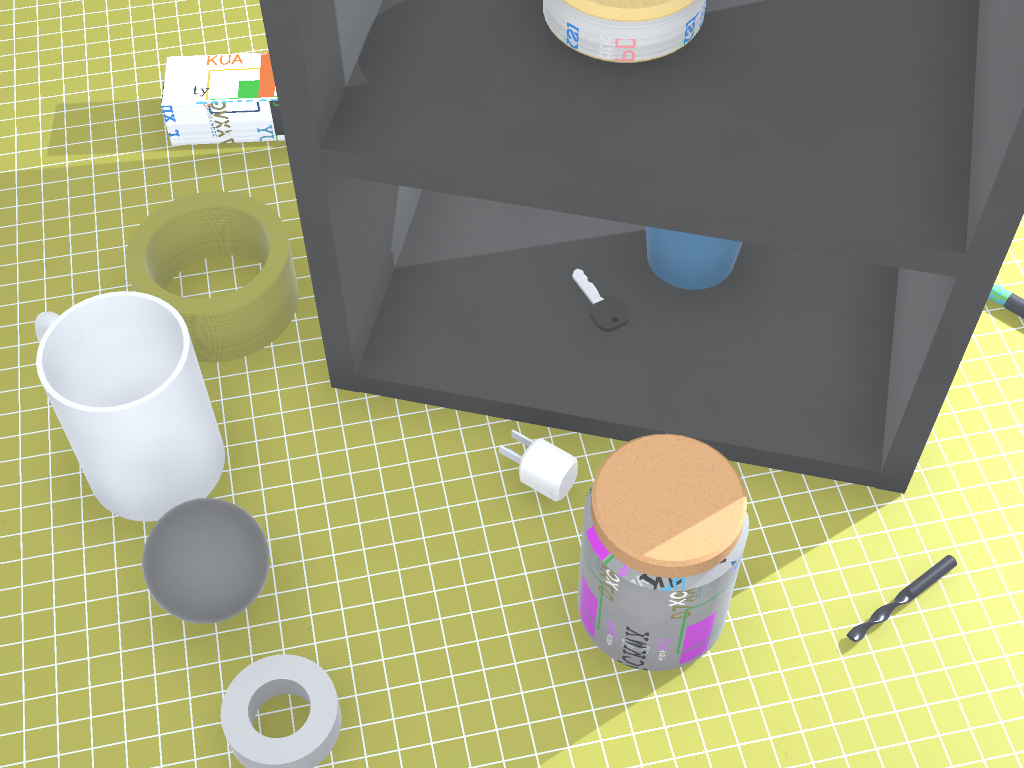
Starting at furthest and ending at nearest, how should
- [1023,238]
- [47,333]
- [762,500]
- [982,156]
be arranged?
[1023,238], [762,500], [47,333], [982,156]

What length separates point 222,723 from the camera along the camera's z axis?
0.715 metres

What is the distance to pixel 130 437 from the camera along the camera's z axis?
738 mm

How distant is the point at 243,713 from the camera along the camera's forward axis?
0.719m

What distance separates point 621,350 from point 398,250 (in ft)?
0.518

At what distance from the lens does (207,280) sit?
0.910m

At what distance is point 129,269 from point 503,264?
22.9cm

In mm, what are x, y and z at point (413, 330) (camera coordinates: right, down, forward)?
(-60, -33, 864)

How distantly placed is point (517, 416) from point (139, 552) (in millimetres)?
230

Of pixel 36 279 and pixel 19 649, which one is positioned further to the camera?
pixel 36 279

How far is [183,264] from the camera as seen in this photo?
913mm

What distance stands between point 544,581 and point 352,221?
225mm

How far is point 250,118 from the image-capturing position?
0.964m

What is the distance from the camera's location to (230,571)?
0.726m

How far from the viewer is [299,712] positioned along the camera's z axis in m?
0.739

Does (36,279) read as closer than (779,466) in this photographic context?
No

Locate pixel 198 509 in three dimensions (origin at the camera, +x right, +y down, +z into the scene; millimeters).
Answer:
(-163, 65, 737)
